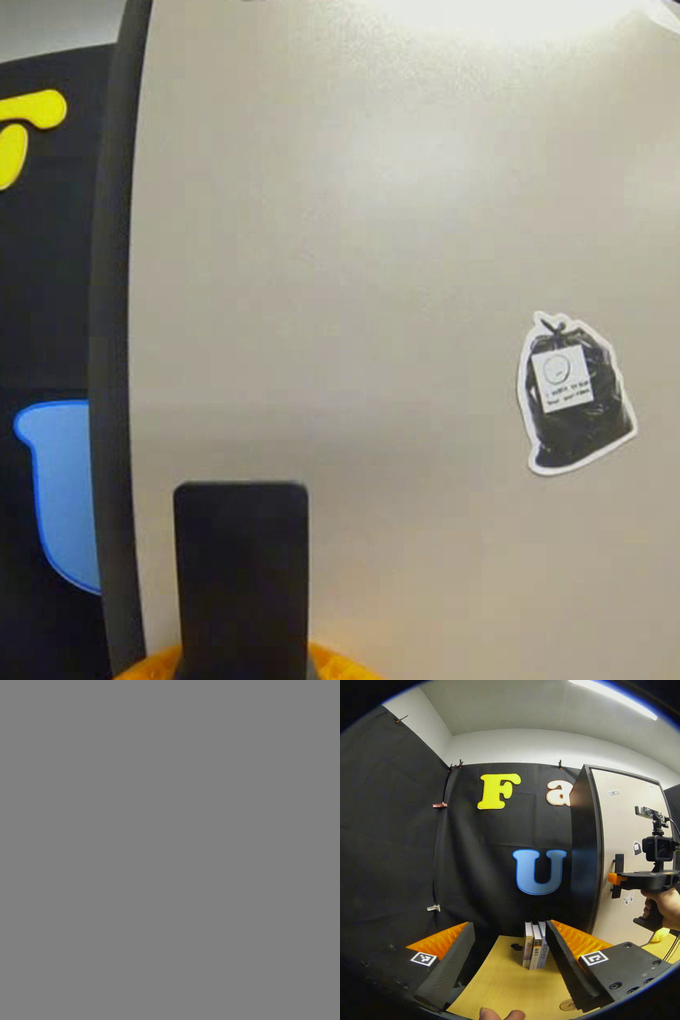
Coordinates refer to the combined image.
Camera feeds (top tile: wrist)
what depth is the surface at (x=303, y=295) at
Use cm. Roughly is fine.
Roughly 13 centimeters
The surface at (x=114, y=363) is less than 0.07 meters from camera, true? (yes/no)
No
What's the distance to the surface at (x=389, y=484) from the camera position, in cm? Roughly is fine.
Roughly 12 centimeters
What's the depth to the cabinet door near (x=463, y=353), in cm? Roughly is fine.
Roughly 13 centimeters
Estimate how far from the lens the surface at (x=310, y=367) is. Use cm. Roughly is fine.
Roughly 12 centimeters
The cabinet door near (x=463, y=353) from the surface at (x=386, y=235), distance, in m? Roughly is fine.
Roughly 0.04 meters
